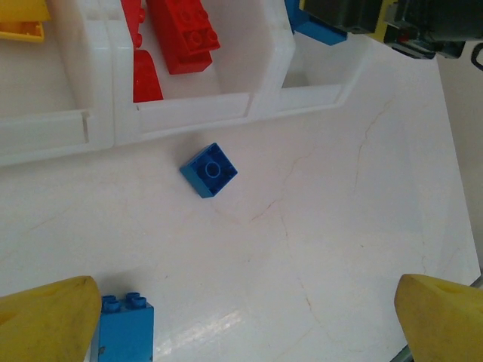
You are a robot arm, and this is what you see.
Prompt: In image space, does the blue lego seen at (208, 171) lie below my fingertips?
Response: no

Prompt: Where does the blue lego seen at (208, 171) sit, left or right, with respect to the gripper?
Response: left

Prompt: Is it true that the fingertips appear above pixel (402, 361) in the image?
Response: yes

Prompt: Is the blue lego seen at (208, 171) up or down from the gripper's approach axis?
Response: down

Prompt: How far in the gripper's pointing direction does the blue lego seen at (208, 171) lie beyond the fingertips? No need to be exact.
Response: 6 in

